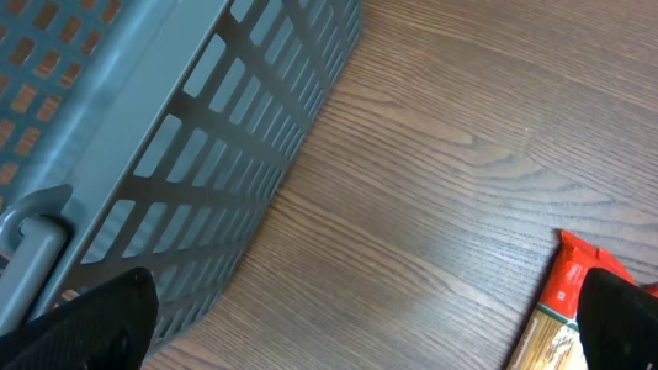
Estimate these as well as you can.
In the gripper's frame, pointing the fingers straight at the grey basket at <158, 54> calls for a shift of 7.0 cm left and 4.1 cm up.
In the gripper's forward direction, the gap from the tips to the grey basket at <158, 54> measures 6.6 cm.
